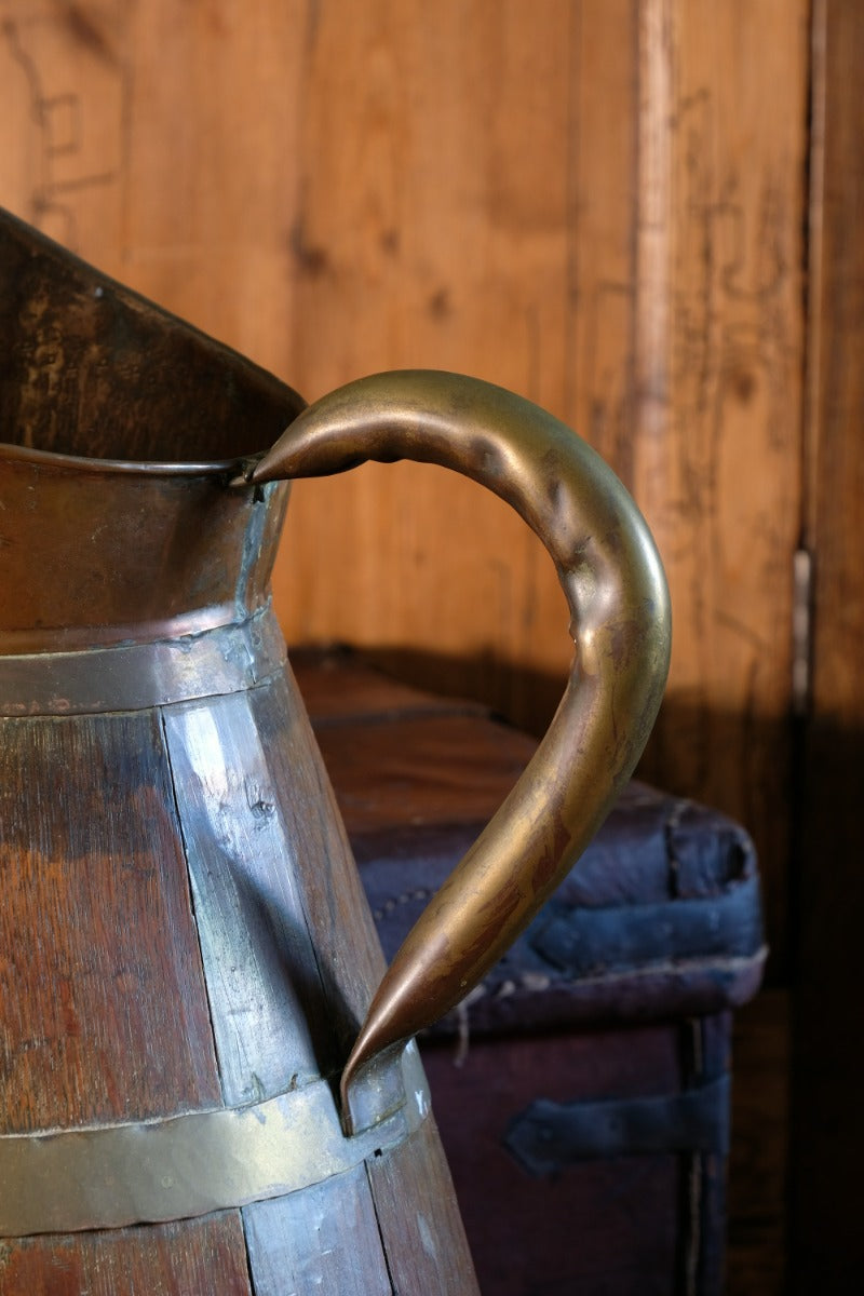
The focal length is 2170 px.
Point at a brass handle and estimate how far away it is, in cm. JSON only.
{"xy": [586, 702], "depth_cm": 61.2}
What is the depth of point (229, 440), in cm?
76.5
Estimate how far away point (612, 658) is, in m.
0.61
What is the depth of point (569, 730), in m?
0.61
